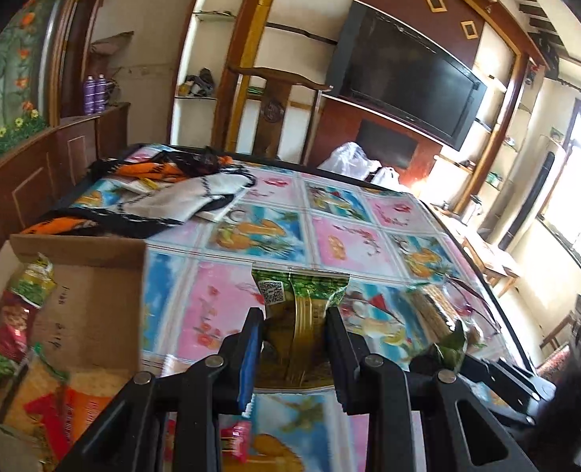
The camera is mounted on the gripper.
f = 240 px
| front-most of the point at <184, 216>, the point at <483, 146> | point at <184, 216> |
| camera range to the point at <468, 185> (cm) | 183.6 |
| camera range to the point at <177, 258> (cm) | 26.0 |
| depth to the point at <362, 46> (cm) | 104.3 |
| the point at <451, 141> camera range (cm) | 147.5 |
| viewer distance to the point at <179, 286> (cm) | 23.0 |
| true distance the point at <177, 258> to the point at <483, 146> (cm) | 252.9 |
